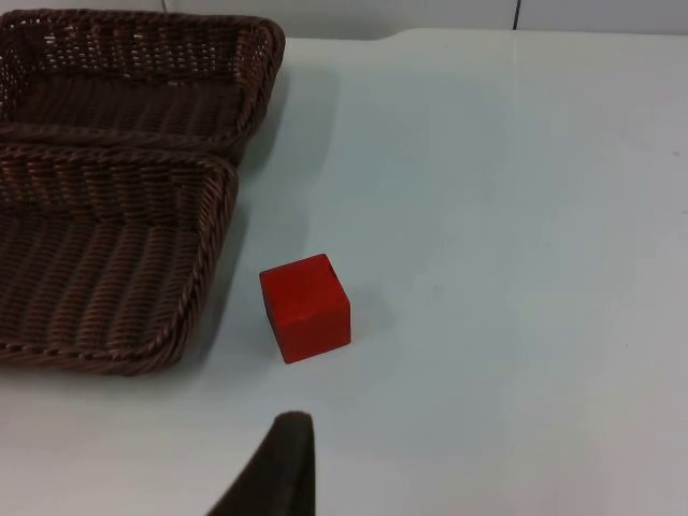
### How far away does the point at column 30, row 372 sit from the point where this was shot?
46.2cm.

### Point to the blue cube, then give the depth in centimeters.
No blue cube in view.

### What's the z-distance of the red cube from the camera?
42.8cm.

